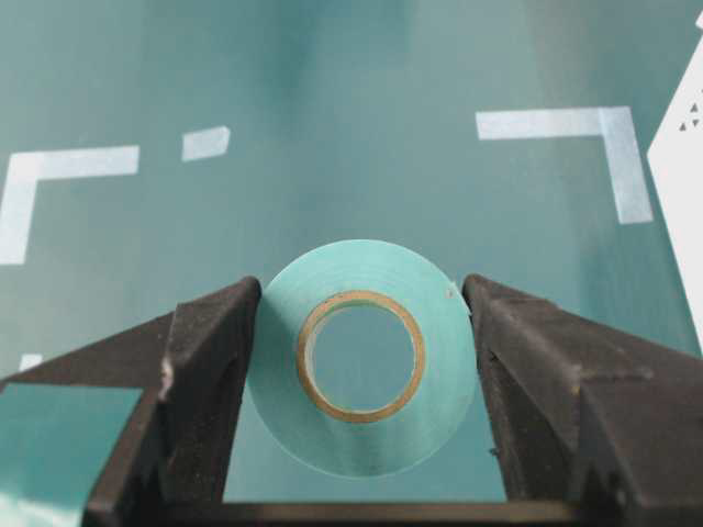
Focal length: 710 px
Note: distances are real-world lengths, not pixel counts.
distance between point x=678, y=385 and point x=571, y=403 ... 14 mm.
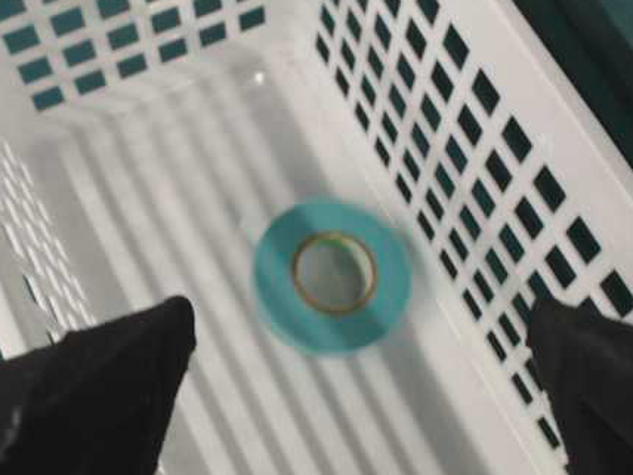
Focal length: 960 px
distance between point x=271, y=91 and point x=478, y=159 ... 121 mm.
